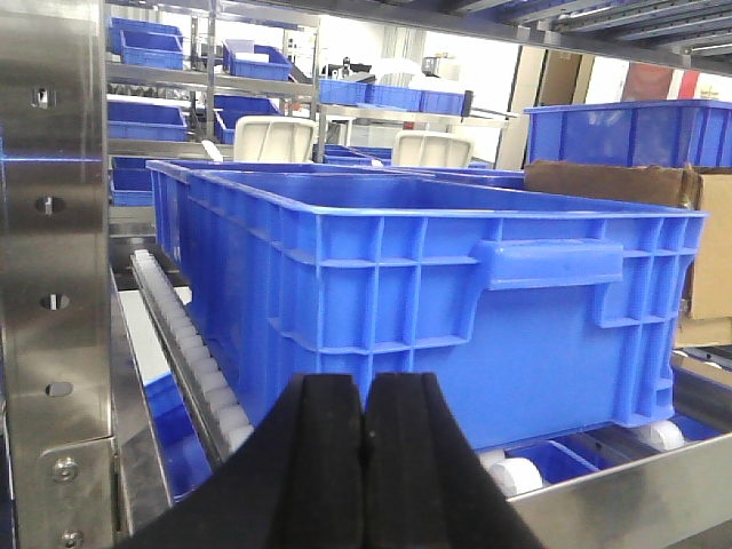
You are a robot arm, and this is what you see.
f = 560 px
- Could you estimate how far the large blue bin at (x=458, y=287) is from the camera, in cm? No need to be exact. Number only.
= 34
- What distance is there between point (x=406, y=350) and the large blue bin at (x=458, y=287), in cm? No need to be exact. Number only.
= 5
- Looking at this photo, what's the depth of point (x=507, y=430), in cm? No need to be exact. Number only.
= 39
- What's the 3D distance point (x=607, y=455) to point (x=494, y=256), in cm? No need to be exact. Number only.
= 28
- Along the viewing direction, how far away is point (x=406, y=350), in cm? No need to be exact. Number only.
= 33
- Checking: how far is point (x=607, y=455) from my camera right now, in cm? No need to be exact. Number only.
= 49
- How much distance separates the camera from point (x=494, y=256), in cm? No need to be exact. Number only.
= 32
- Find the distance between point (x=363, y=447) and the camera. I need it in cm. No need to be exact. Number only.
= 9
